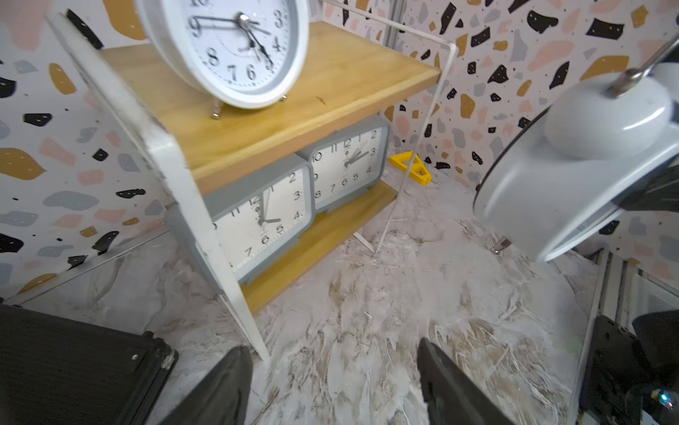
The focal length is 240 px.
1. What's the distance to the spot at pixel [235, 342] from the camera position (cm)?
around 37.7cm
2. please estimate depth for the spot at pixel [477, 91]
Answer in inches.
around 24.2in
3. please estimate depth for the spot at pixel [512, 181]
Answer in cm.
around 12.6cm
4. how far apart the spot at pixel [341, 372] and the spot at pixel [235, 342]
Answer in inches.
around 6.8in
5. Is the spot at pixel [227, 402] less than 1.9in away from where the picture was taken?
no
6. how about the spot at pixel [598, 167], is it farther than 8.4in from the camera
no
